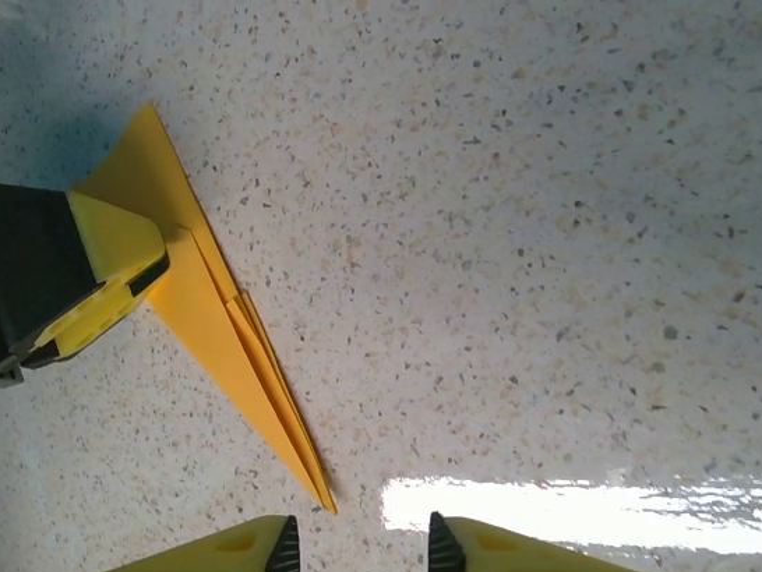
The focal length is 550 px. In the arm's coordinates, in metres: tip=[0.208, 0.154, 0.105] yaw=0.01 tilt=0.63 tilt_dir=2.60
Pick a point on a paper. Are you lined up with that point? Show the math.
Paper: at (197, 299)
Going straight down, the gripper lands at: (524, 407)
Gap right in the picture ≈ -0.146 m
Gap up in the picture ≈ 0.031 m
Picture right, in the arm's axes = (cos(yaw), sin(yaw)) = (cos(0.01), sin(0.01)) = (1.000, 0.010)
Picture up, in the arm's axes = (-sin(yaw), cos(yaw)) = (-0.010, 1.000)
Move = gap right × picture right + gap up × picture up = -0.146 × (1.000, 0.010) + 0.031 × (-0.010, 1.000) = (-0.146, 0.030) m
New position = tip + move = (0.208, 0.154) + (-0.146, 0.030) = (0.062, 0.184) m
Length of the move = √((-0.146)² + 0.030²) = 0.149 m
Lined up (within 0.02 m)? 0.149 ≥ 0.02, so no
